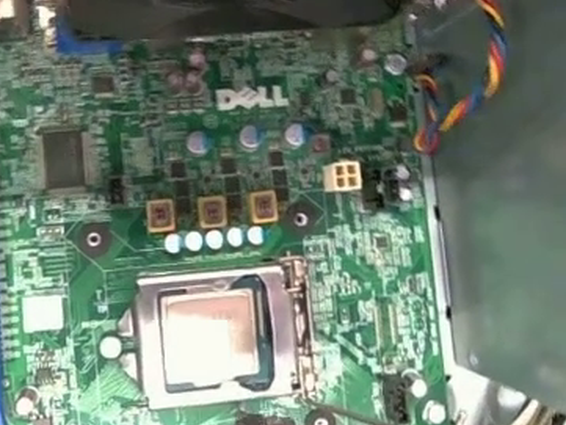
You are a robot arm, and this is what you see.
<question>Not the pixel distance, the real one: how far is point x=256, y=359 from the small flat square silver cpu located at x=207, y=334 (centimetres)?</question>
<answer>approximately 2 cm</answer>
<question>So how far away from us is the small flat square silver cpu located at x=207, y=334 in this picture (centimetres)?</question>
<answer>approximately 22 cm</answer>
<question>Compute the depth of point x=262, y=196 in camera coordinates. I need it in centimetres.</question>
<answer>approximately 22 cm</answer>
